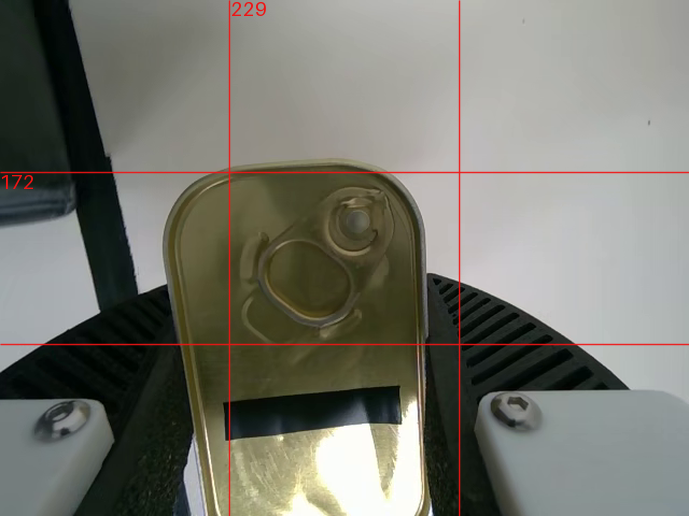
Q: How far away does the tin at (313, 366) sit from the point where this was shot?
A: 0.092 meters
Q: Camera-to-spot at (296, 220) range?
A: 0.089 meters
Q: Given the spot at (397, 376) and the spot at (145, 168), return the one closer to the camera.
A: the spot at (397, 376)
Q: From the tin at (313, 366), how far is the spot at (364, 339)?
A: 0.013 meters
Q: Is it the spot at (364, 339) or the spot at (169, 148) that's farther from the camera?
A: the spot at (169, 148)
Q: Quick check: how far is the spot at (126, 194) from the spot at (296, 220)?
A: 0.137 meters
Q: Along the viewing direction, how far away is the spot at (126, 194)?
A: 0.190 meters
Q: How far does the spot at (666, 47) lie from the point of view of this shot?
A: 0.206 meters
